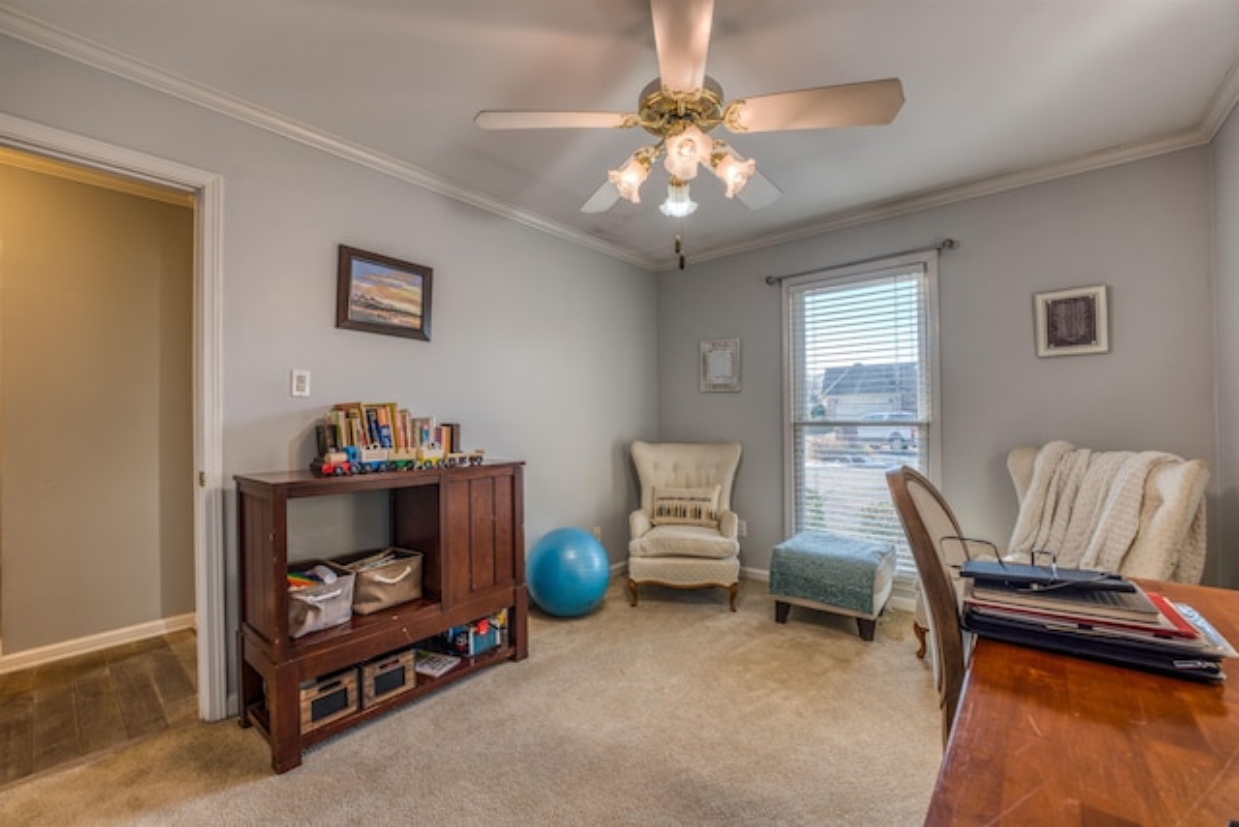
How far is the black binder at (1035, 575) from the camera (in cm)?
97.5
